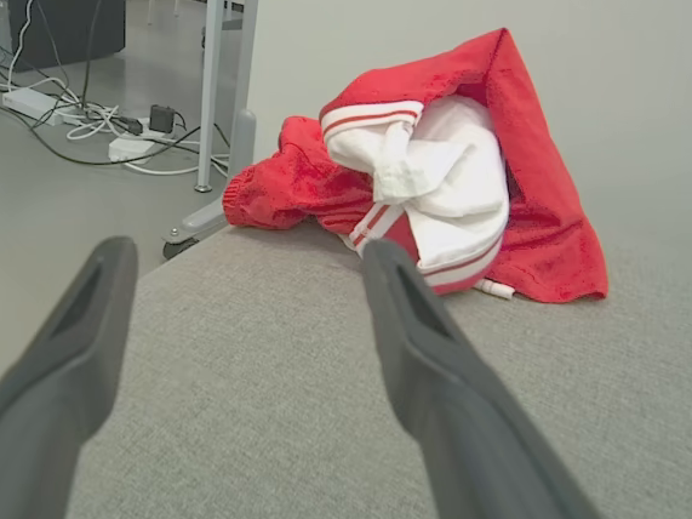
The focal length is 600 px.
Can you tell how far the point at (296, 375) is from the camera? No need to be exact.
30 centimeters.
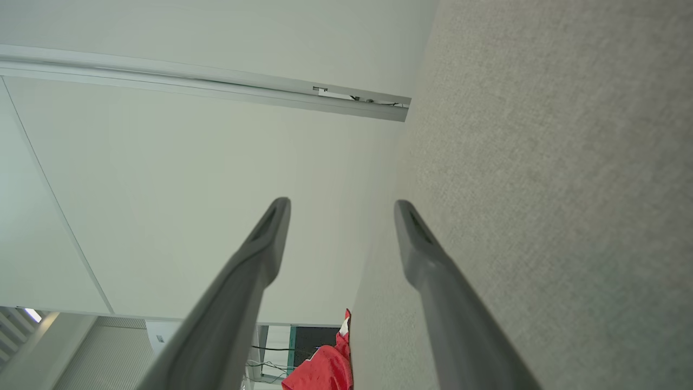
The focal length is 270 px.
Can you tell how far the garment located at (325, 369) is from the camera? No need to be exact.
55 centimeters.
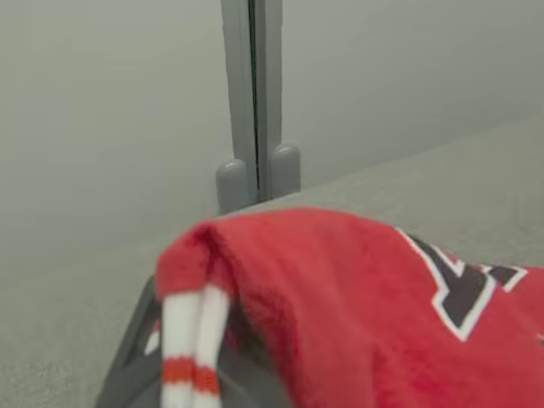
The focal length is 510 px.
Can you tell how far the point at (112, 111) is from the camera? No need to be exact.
52 centimeters.
